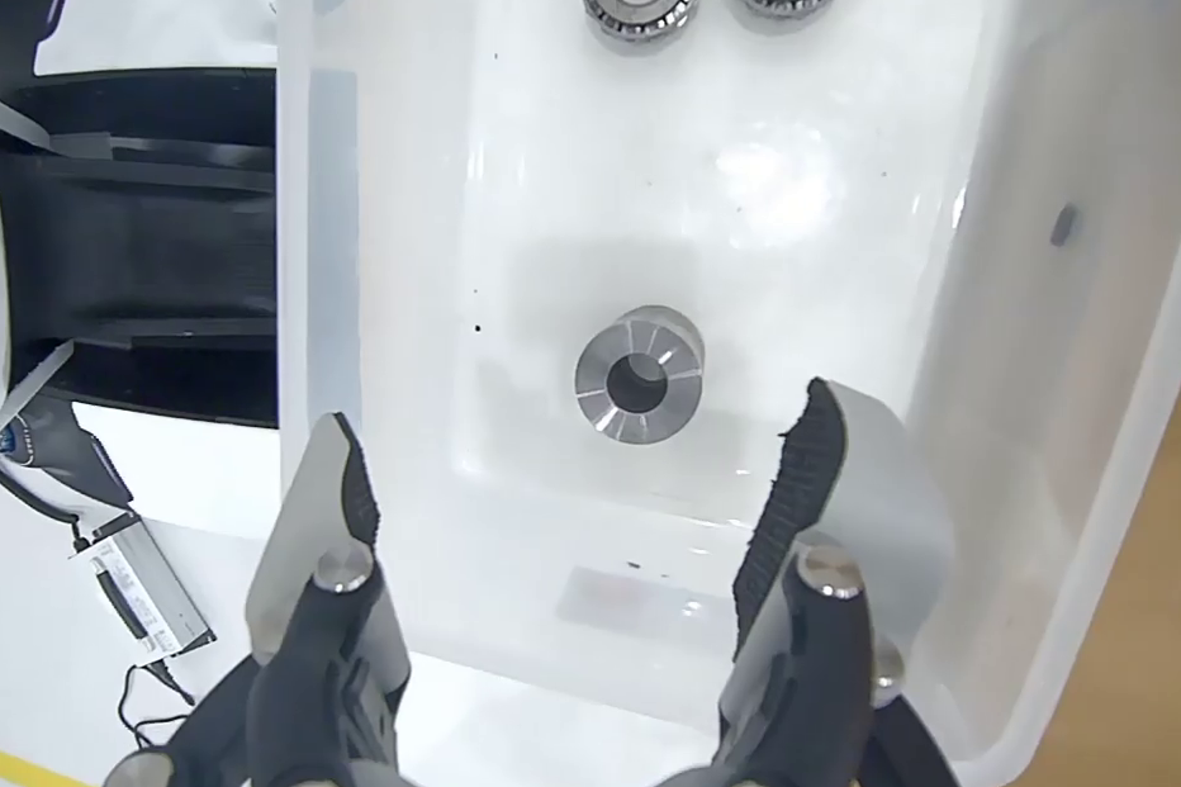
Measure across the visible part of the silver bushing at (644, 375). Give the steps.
True size ≈ 3.7 cm
Endpoints: (575, 375), (701, 375)
Size in pixels = 701 - 575 = 126 px
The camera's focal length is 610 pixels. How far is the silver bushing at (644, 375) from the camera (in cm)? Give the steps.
Depth = focal length · true size / size in pixels = 610 · 3.7 / 126 = 17.9 cm
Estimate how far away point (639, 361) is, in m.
0.177
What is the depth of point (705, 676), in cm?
16.6
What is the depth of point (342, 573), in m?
0.087
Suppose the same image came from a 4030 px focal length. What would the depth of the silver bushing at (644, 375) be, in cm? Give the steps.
Depth = focal length · true size / size in pixels = 4030 · 3.7 / 126 = 118.3 cm
